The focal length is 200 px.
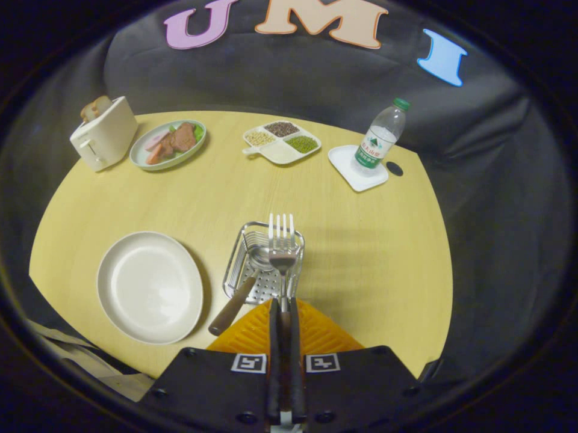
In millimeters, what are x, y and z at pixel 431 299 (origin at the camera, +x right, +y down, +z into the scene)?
(288, 185, 283)

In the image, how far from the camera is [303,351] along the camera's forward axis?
0.234 ft

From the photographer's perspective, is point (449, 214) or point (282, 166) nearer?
point (282, 166)

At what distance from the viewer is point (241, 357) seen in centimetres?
5.9

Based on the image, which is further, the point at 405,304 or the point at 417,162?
the point at 417,162

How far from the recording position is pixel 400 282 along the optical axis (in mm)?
301

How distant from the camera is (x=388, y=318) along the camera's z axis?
0.862 ft

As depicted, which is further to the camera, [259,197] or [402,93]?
[402,93]

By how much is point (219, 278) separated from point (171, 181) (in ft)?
0.870

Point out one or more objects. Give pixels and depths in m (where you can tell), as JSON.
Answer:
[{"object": "wire cutlery holder", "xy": [258, 265]}, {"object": "wooden table", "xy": [367, 240], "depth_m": 0.343}]

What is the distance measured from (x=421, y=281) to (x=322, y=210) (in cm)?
26.1

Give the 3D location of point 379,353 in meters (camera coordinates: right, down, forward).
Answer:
(0.038, 0.065, 0.056)

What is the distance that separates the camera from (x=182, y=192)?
357 millimetres

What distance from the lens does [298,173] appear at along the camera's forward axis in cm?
41.5

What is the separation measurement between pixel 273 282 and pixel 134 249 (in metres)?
0.255

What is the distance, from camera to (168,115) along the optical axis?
0.535m

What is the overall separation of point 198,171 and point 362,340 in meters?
0.490

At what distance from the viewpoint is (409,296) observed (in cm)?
28.7
